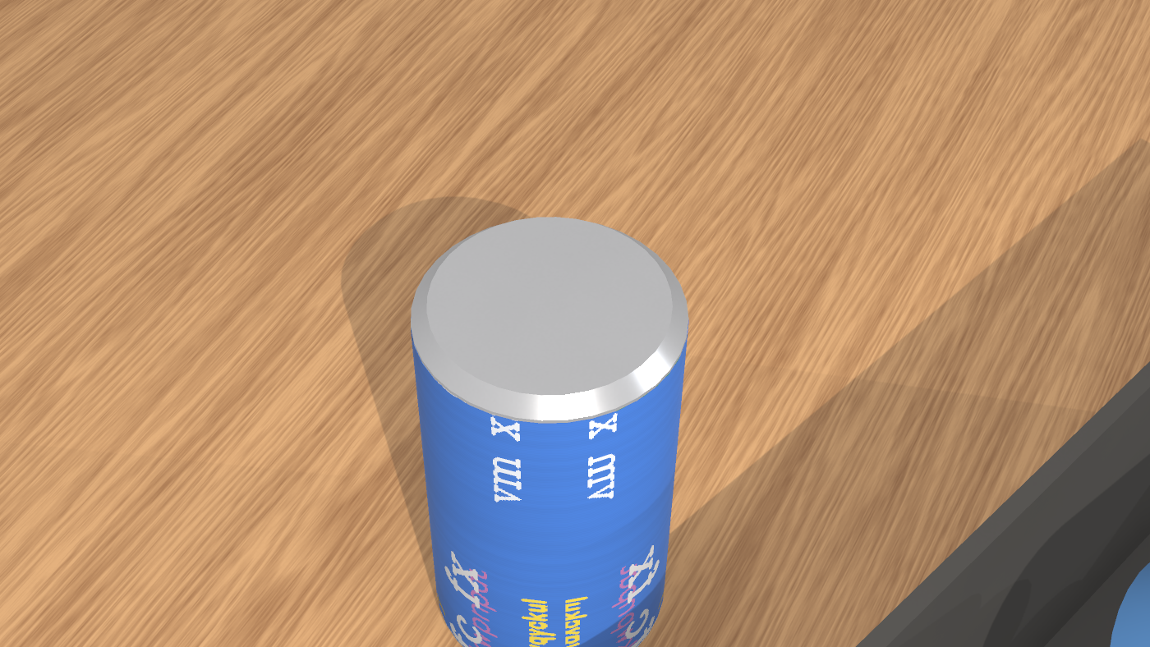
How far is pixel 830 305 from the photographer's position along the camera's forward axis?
541 mm

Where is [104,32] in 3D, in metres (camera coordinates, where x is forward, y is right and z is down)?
(0.641, -0.191, -0.118)

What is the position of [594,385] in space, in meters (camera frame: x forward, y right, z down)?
(0.355, 0.004, 0.014)

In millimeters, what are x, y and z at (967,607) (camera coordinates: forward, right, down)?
(347, 86, 62)

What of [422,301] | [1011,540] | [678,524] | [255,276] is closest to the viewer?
[1011,540]

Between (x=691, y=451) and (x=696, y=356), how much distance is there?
40mm

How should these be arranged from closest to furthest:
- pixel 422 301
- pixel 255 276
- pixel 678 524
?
pixel 422 301, pixel 678 524, pixel 255 276

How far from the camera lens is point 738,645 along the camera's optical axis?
1.476 ft

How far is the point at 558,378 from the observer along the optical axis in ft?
1.169

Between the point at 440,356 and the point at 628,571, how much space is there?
3.42 inches

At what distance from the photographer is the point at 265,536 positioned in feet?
1.554

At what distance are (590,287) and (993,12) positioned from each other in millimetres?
349

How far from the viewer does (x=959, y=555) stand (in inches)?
12.88

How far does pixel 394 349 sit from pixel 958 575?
0.814 ft

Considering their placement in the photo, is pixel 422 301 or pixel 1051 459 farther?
pixel 422 301

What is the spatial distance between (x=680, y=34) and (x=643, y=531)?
29.7 cm

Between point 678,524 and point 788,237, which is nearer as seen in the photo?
point 678,524

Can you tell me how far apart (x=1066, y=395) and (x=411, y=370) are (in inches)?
8.42

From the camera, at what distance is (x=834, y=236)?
1.850 ft

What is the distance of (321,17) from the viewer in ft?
2.128

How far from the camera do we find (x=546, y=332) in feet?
1.200

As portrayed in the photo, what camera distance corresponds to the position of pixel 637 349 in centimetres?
36.3

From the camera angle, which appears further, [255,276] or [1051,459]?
[255,276]
